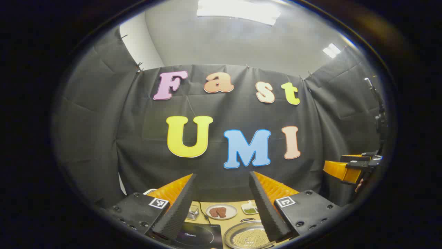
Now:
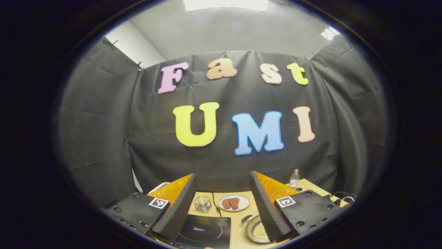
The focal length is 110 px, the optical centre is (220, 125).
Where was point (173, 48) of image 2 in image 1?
[173, 53]
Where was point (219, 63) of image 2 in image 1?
[217, 77]
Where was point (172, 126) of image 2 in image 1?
[164, 135]
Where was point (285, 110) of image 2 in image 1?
[275, 129]
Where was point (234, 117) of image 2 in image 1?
[226, 132]
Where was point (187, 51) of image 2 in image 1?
[188, 58]
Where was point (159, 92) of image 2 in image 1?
[154, 98]
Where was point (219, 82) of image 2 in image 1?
[215, 97]
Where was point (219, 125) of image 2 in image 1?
[211, 138]
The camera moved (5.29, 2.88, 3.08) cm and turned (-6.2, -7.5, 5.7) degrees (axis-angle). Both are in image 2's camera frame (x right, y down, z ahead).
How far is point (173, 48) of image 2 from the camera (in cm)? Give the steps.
Match in image 1: (173, 53)
Lens distortion: too large to triangulate
Depth by eye ≈ 206.9 cm
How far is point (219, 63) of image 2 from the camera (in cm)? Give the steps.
Match in image 1: (217, 77)
Lens distortion: too large to triangulate
Depth by eye ≈ 92.1 cm
